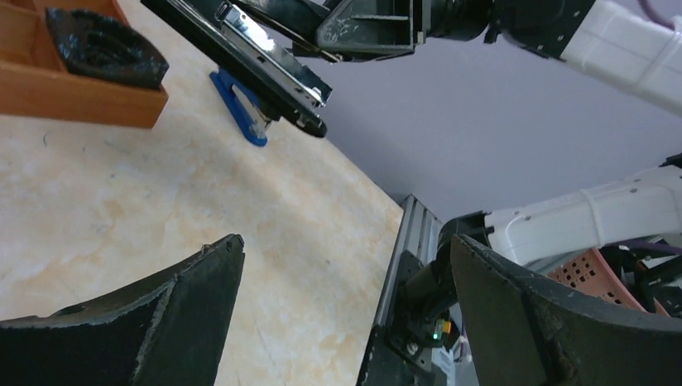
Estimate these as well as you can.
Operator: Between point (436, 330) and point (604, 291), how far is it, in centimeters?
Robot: 48.0
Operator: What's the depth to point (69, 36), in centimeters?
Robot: 31.2
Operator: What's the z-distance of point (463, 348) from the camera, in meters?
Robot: 0.499
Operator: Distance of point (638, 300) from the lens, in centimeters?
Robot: 74.9
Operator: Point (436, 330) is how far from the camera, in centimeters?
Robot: 46.9
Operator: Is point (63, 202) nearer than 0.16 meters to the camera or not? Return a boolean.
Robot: false
